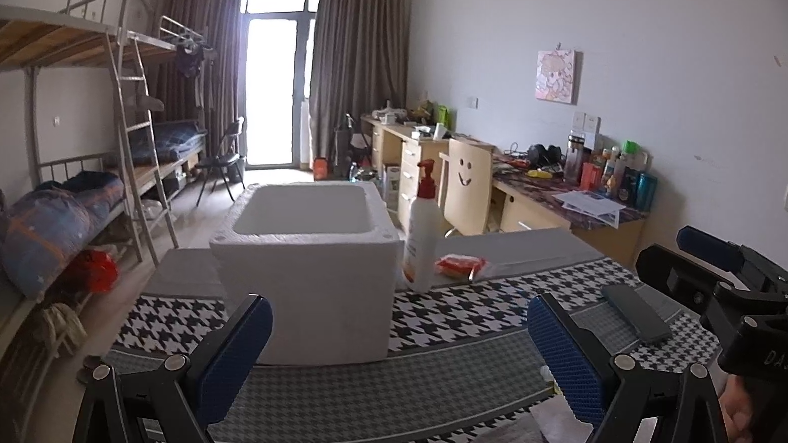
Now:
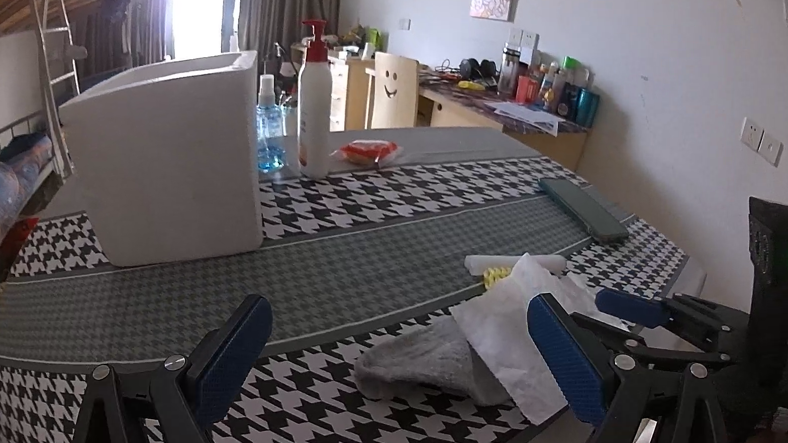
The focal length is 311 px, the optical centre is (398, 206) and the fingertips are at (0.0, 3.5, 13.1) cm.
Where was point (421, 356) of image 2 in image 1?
[510, 442]
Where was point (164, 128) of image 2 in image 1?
[323, 277]
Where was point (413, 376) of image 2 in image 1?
out of view
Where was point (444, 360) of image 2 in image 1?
out of view
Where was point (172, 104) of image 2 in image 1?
[333, 261]
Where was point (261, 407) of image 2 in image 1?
out of view
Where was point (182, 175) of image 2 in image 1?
[334, 310]
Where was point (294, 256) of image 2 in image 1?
[414, 367]
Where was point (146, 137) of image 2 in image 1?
[305, 282]
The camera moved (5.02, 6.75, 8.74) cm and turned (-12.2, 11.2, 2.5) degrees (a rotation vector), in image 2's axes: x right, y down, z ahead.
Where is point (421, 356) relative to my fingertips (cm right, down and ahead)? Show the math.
Same point in image 1: (510, 442)
Lens distortion: too large to triangulate
Depth ~ 18.4 cm
Right of the camera ~ 1.5 cm
Down from the camera ~ 9.7 cm
Offset = (right, down, depth) - fingertips = (1.5, 9.7, 18.4) - (0.0, 3.5, 13.1) = (1.5, 6.2, 5.3) cm
Between the fingers? no
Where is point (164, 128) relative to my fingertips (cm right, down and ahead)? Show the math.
Same point in image 1: (323, 277)
Lens distortion: too large to triangulate
Depth ~ 16.9 cm
Right of the camera ~ -16.7 cm
Down from the camera ~ -5.6 cm
Offset = (right, down, depth) - fingertips = (-16.7, -5.6, 16.9) - (0.0, 3.5, 13.1) = (-16.7, -9.1, 3.8) cm
Between the fingers? no
